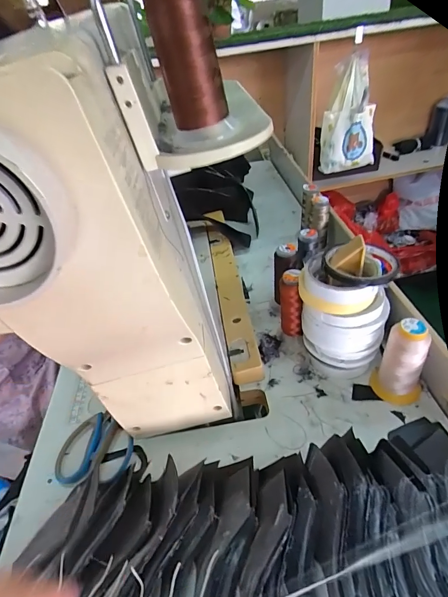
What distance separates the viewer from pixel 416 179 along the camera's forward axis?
162.0 centimetres

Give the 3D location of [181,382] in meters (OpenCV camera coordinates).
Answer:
(-0.046, 0.093, 0.386)

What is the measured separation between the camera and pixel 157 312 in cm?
29.6

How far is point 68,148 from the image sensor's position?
0.615ft

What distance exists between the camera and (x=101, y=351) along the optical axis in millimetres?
333

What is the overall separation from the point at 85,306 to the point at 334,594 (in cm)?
30.6

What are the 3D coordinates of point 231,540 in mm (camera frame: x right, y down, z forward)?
(8, 229, 331)

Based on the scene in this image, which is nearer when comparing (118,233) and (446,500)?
(118,233)

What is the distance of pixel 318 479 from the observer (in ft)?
1.17

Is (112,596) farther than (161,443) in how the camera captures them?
No

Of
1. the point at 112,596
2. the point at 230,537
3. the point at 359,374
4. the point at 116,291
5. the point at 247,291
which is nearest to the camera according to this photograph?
the point at 116,291

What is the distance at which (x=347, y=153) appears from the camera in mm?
1268

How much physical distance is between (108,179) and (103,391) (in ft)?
0.84

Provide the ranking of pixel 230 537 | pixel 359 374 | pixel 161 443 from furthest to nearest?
pixel 359 374 → pixel 161 443 → pixel 230 537

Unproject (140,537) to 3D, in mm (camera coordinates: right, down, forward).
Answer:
(-81, 232, 340)

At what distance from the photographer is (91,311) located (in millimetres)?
278

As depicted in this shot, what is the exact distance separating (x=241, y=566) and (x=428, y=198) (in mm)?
1748

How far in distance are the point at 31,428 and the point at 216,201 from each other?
67.2cm

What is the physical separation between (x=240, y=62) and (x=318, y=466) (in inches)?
49.77

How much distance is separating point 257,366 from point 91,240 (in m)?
0.34

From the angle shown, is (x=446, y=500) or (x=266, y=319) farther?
(x=266, y=319)

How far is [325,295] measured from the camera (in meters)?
0.42

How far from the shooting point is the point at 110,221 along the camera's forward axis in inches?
8.70
